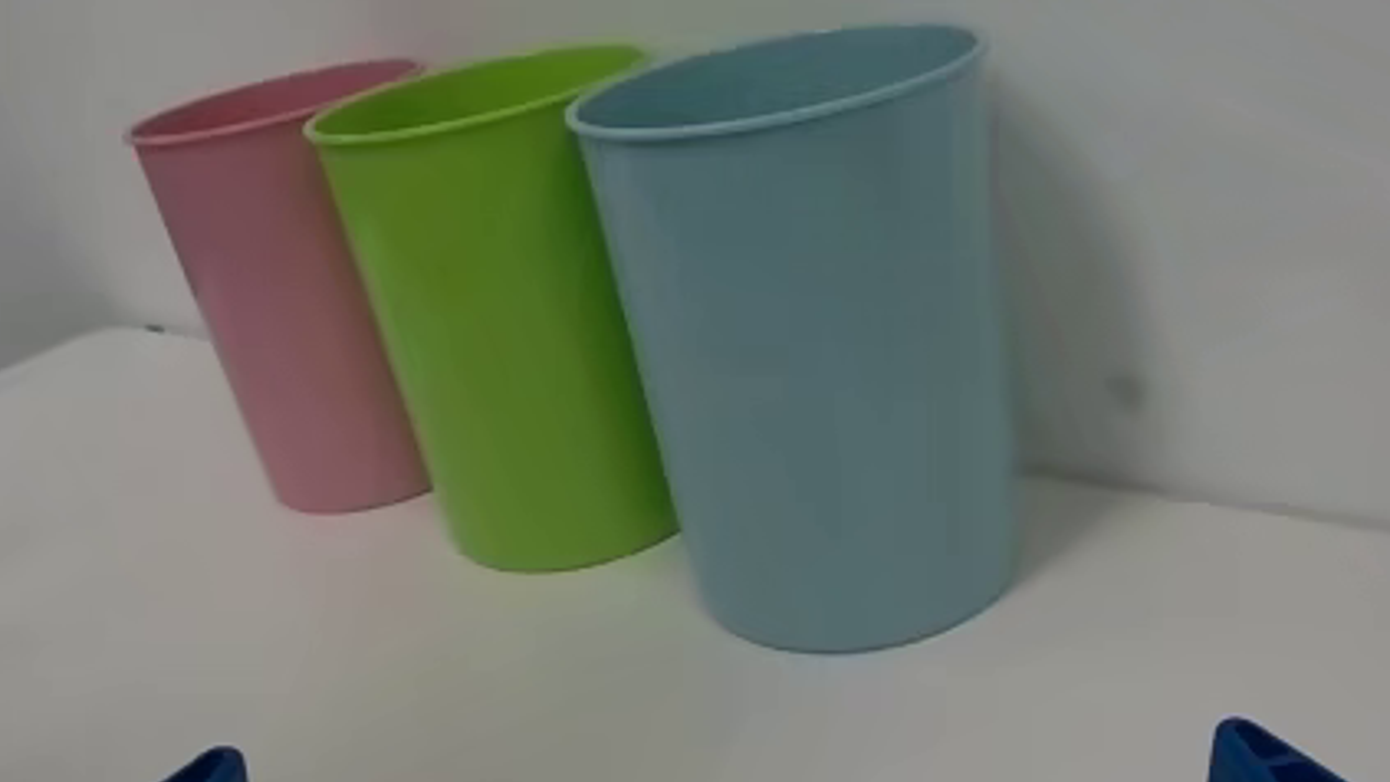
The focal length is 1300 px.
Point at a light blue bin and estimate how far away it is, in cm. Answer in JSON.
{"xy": [810, 284], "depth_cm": 45.8}
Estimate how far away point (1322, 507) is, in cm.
54.8
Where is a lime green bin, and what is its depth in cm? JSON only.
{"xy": [474, 234], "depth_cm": 55.5}
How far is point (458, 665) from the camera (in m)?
0.569
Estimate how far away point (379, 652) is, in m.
0.592
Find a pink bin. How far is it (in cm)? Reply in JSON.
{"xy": [251, 218], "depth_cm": 65.5}
